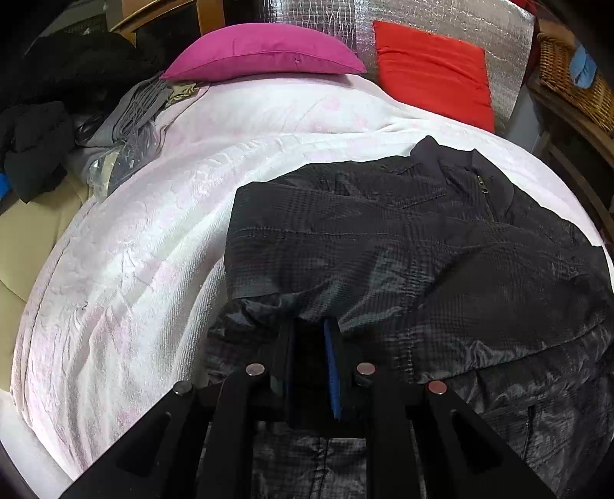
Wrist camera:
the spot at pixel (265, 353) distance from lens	91mm.
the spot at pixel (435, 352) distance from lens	113mm.
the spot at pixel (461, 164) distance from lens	262mm.
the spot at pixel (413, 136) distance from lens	339mm.
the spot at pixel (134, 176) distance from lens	331mm.
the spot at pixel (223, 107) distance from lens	363mm.
